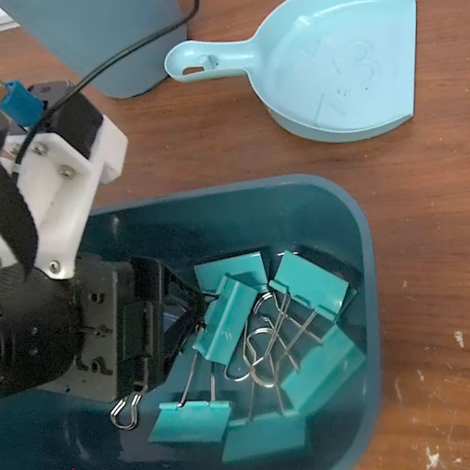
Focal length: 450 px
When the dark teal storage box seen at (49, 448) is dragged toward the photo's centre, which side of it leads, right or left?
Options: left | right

right

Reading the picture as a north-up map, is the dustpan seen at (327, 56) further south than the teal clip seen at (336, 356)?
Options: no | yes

no

